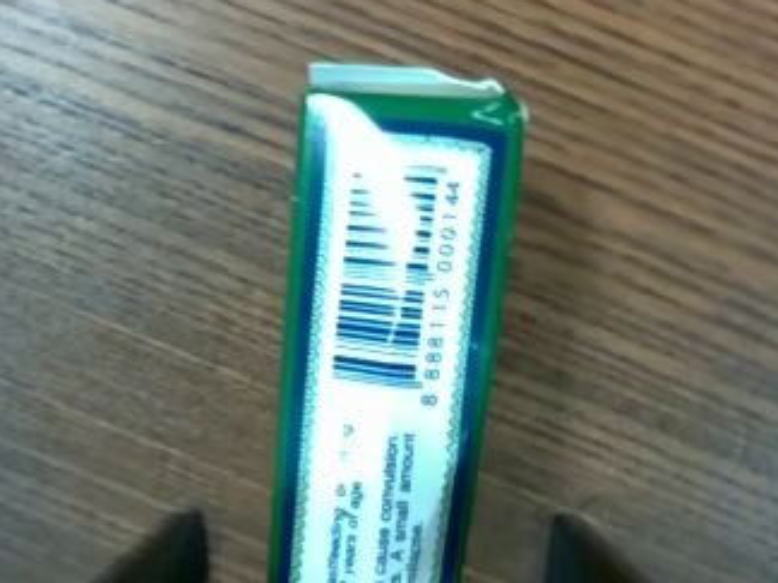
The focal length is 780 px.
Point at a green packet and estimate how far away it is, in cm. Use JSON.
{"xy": [411, 130], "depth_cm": 7.7}
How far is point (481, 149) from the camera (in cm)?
7.8
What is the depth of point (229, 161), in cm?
11.8
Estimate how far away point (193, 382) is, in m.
0.120
